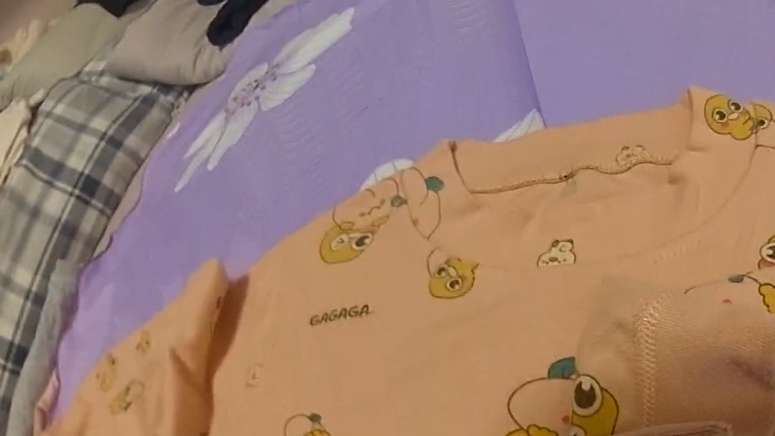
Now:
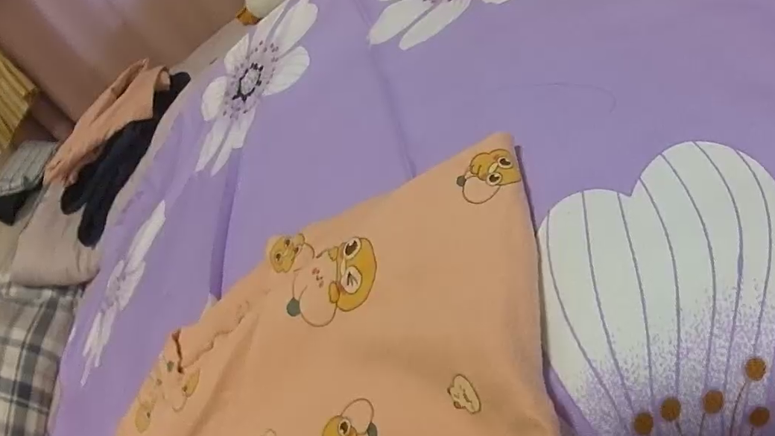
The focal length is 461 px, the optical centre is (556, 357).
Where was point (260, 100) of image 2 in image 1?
out of view
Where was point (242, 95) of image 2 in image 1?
out of view
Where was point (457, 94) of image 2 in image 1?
out of view
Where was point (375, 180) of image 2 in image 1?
out of view
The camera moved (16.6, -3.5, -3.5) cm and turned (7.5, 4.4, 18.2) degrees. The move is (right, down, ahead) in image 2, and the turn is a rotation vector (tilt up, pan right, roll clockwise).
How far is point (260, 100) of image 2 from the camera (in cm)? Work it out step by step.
Same point in image 1: out of view, so can't triangulate
Depth by eye ≈ 37.3 cm
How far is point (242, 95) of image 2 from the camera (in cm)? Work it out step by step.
Same point in image 1: out of view, so can't triangulate
Depth by eye ≈ 39.6 cm
